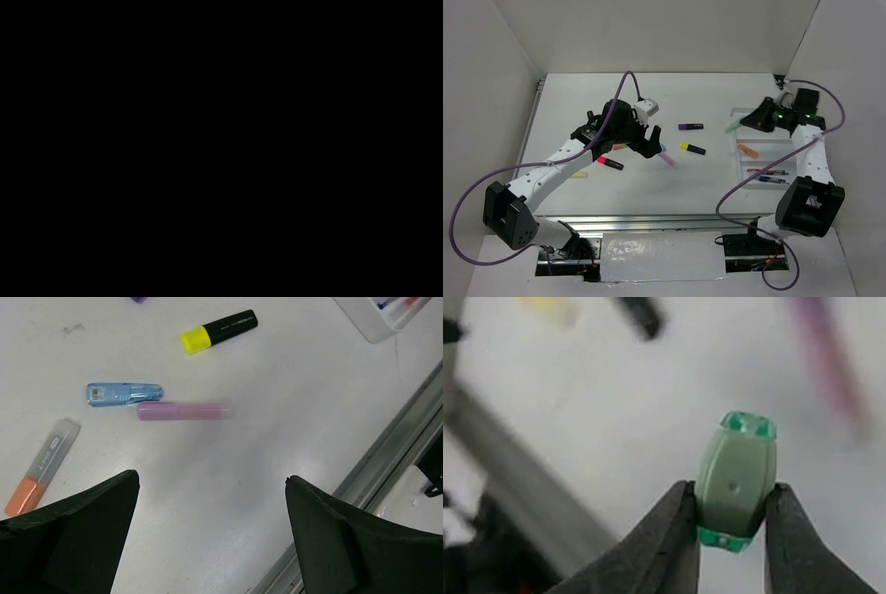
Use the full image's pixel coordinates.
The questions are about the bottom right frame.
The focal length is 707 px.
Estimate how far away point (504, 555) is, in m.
0.699
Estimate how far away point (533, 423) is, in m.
0.709
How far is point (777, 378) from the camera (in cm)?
44.9
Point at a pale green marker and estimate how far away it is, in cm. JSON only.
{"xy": [739, 476], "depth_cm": 13.8}
